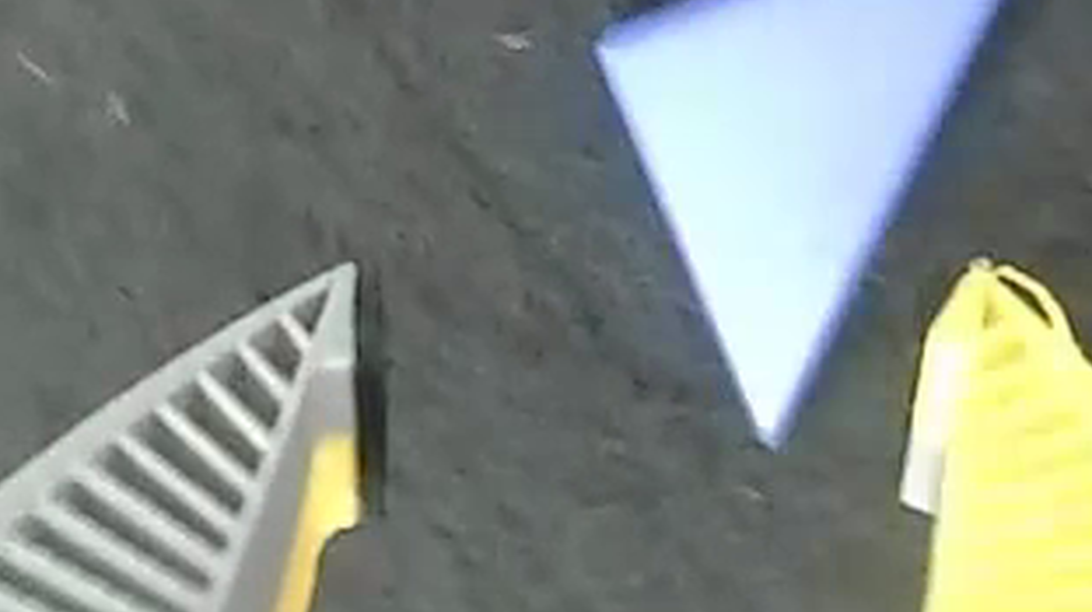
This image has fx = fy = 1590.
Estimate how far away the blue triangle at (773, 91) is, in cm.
16.2
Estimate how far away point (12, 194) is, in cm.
20.4
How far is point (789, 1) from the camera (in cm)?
16.3
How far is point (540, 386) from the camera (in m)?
0.18
